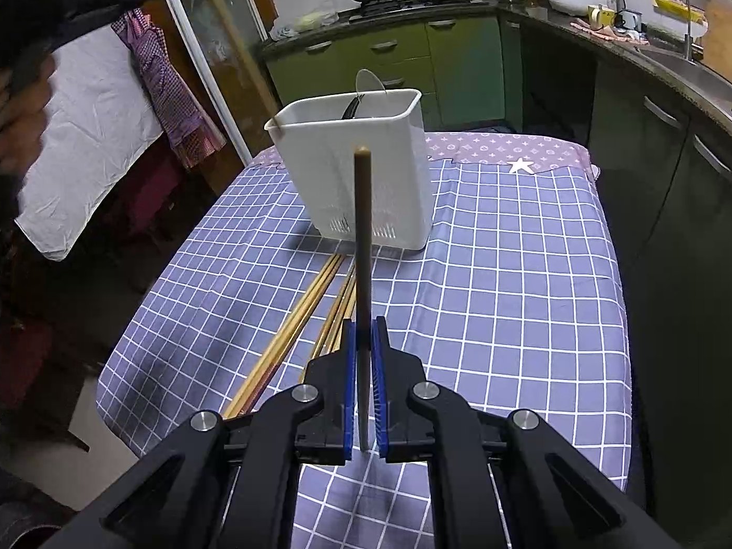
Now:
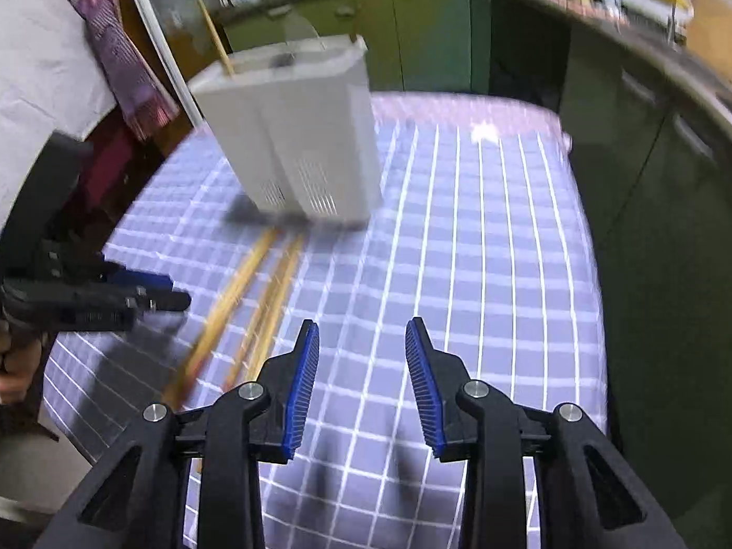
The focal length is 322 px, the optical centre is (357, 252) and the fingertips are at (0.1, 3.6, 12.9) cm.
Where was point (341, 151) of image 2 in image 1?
[404, 186]
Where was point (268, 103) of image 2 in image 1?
[338, 142]
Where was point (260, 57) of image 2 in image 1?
[330, 101]
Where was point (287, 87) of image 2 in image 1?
[356, 128]
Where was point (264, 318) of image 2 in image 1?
[332, 331]
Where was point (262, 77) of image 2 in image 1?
[334, 119]
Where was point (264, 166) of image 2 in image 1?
[332, 198]
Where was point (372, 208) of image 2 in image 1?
[427, 236]
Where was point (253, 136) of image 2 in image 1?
[326, 172]
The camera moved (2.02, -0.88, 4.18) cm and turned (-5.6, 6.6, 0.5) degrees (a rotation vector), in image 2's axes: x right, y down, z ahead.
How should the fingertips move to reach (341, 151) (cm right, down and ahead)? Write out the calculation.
Same point in image 1: (404, 186)
Lens distortion: small
Without the rotation = (404, 186) rotated by (5.6, -6.6, -0.5) degrees = (367, 153)
Shift in x = 367 - 341 = 26 px
Pixels from centre = 367 - 357 = 10 px
Depth = (focal length · move right - pixels from centre · move ahead) / shift = (322 · 2.02 - 10 · 4.18) / 26 = (650.44 - 41.8) / 26 = 608.64 / 26 = 23.4 cm
Right of the camera ≈ -1.2 cm
Down from the camera ≈ -7.6 cm
From the fingertips = (right, down, depth) - fingertips = (-1.2, -7.6, 23.4) - (0.1, 3.6, 12.9) = (-1.3, -11.2, 10.5) cm
Between the fingers? no
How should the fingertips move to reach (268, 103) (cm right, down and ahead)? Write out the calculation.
Same point in image 1: (338, 142)
Lens distortion: too large to triangulate
Depth by eye ≈ 20.9 cm
Right of the camera ≈ -6.5 cm
Down from the camera ≈ -10.8 cm
From the fingertips = (right, down, depth) - fingertips = (-6.5, -10.8, 20.9) - (0.1, 3.6, 12.9) = (-6.6, -14.4, 8.0) cm
Between the fingers? no
